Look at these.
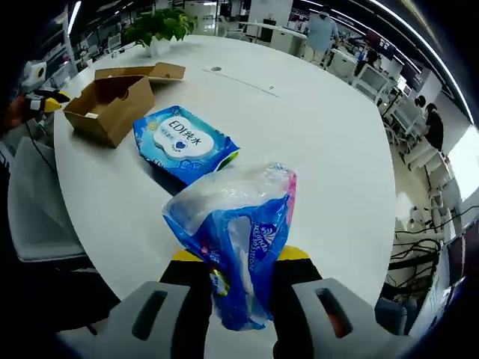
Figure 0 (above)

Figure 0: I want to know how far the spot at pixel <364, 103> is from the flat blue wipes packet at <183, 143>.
0.838 m
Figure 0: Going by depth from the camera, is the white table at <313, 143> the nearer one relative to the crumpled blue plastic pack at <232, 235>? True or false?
False
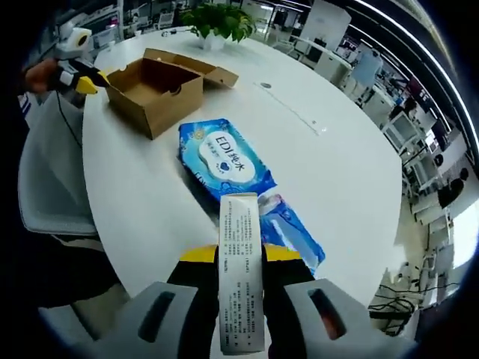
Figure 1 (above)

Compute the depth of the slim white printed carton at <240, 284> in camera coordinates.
0.078 m
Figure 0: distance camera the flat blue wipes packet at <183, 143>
0.222 m
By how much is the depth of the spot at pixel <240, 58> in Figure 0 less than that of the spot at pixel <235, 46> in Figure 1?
0.175 m
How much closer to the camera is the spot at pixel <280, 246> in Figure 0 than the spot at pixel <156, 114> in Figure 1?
0.169 m
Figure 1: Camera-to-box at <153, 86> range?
0.379 m
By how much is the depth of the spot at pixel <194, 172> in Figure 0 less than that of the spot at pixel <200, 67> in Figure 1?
0.225 m
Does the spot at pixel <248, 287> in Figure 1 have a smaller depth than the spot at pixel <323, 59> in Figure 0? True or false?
True
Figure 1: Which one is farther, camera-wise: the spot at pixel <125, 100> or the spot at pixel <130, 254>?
The spot at pixel <125, 100>
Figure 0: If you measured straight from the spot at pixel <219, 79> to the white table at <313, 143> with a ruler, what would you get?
0.337 m
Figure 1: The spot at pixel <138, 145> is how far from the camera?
0.278 m
